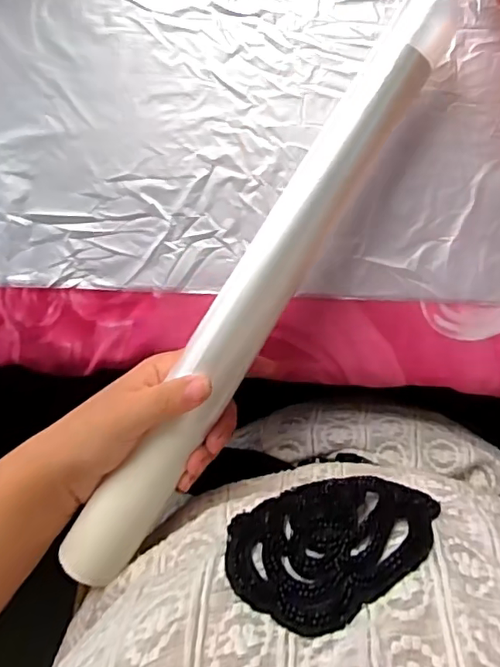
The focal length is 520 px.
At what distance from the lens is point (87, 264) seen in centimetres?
39.5

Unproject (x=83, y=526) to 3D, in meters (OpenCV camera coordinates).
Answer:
(-0.087, 0.097, 0.364)

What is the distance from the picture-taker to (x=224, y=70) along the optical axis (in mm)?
353

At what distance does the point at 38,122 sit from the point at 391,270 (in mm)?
274

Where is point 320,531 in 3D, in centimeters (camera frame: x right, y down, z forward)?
(3.9, 8.7, 28.6)

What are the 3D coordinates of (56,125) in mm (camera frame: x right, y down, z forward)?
(-136, -157, 382)

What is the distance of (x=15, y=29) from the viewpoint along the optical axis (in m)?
0.379

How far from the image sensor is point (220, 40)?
0.351 m

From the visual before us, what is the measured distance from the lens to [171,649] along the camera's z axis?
25.8cm

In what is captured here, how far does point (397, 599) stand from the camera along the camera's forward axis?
247mm

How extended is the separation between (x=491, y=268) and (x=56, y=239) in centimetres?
30.5

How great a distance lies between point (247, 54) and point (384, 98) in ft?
0.387

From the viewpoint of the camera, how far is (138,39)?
1.193 ft

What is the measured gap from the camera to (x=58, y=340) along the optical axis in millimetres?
410

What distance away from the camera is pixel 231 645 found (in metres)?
0.259

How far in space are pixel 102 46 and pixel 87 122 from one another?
59 millimetres

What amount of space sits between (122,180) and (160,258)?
62 millimetres
